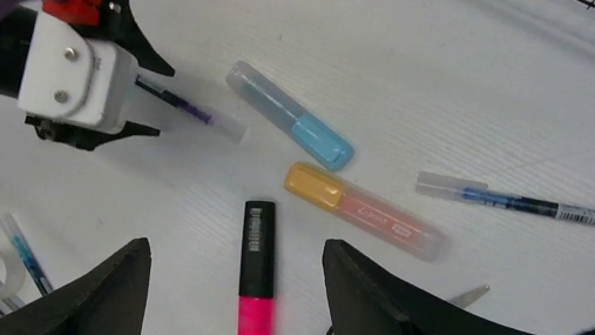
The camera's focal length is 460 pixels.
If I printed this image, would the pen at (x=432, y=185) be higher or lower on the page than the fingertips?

higher

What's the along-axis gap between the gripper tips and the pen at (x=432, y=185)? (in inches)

4.9

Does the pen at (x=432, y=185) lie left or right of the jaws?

right

